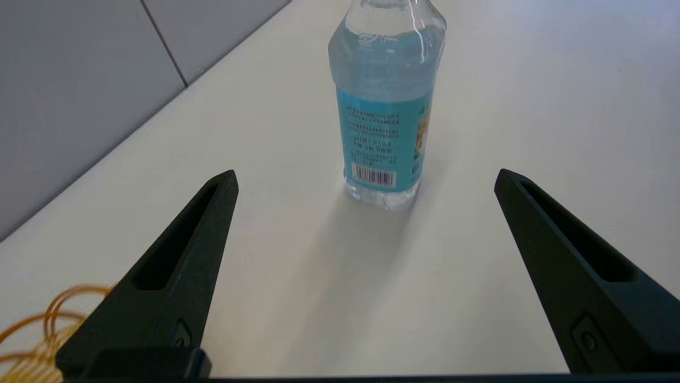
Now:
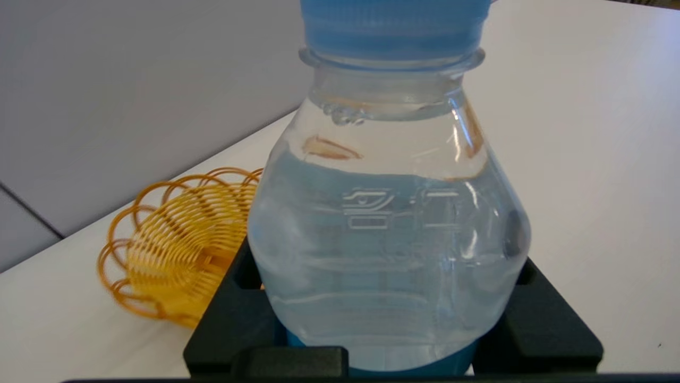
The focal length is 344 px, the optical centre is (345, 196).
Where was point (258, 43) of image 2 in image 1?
out of view
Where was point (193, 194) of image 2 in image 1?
out of view
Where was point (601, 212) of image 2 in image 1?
[449, 241]
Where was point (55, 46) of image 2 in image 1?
out of view
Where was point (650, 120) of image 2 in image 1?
[488, 104]
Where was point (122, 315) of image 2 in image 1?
out of view
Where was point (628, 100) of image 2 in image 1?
[467, 81]
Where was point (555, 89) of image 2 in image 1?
hidden
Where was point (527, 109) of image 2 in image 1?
hidden
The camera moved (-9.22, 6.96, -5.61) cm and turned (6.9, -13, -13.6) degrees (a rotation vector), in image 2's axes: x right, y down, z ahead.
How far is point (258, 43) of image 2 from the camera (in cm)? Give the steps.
In image 1: out of view, so can't triangulate
Depth by eye ≈ 35.0 cm
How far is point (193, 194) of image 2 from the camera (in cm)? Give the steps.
In image 1: out of view, so can't triangulate
Depth by eye ≈ 27.6 cm
